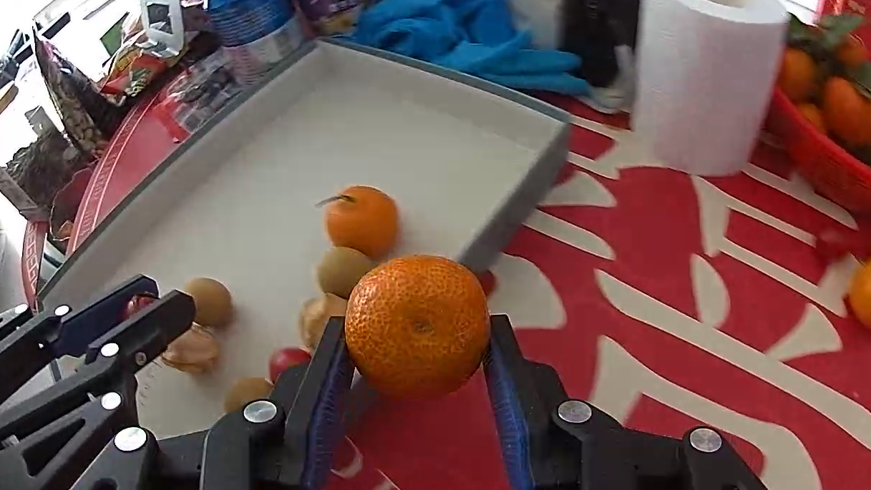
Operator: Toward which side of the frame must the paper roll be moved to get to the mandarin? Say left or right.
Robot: left
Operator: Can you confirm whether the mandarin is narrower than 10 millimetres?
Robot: no
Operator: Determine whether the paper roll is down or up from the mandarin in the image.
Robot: up
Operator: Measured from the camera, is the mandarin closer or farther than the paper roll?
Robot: closer
